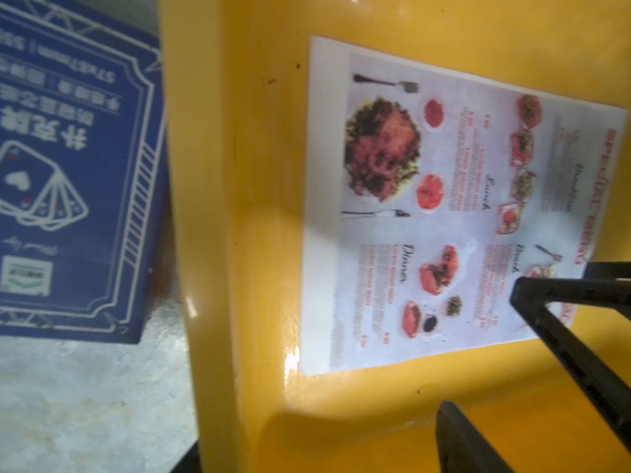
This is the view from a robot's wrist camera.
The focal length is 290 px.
Which way, and how far, should the hand shift sideways to be centered on the blue card box at x=39, y=159, in cm? Leave out the unit. Use signs: + is right. -8.3
how far do the fingers have to go forward to get to the blue card box at x=39, y=159
I need it in cm. Leave out the unit. 2.0
